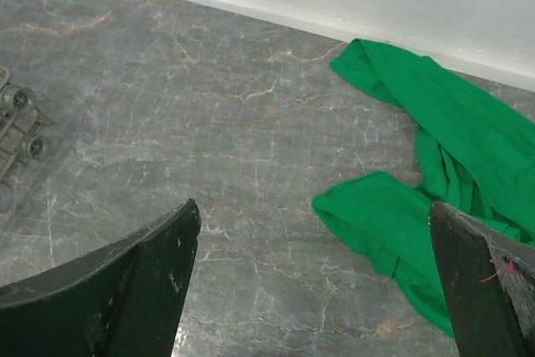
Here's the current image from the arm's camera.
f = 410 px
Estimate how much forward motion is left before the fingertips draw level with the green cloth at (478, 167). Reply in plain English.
Approx. 19.7 centimeters.

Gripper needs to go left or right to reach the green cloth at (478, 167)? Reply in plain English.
I'm going with right.

